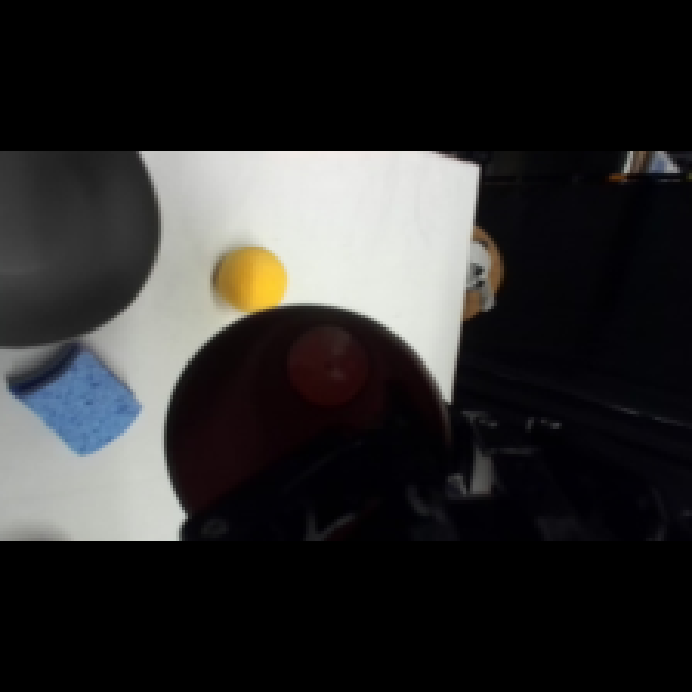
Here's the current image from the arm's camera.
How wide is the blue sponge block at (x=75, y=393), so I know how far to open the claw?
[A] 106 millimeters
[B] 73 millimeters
B
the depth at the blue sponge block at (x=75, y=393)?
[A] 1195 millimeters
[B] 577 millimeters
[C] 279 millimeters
C
